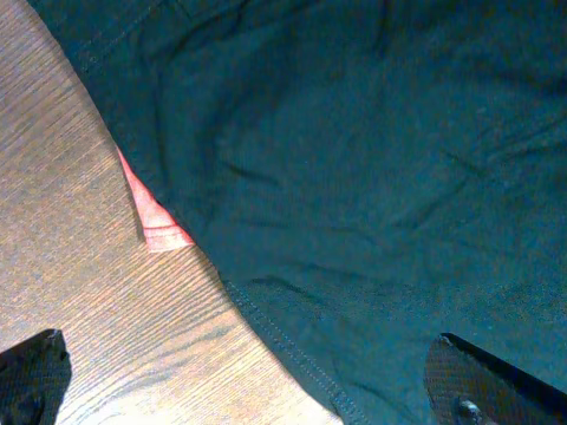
How much should the claw move across and up or down to aim at the garment at (375, 142), in mm? Answer in a sentence.
Answer:
I'd say 77 mm right and 13 mm up.
From the camera, how far is the garment at (375, 142), in mm? Tell me briefly.
Answer:
Estimated at 233 mm.
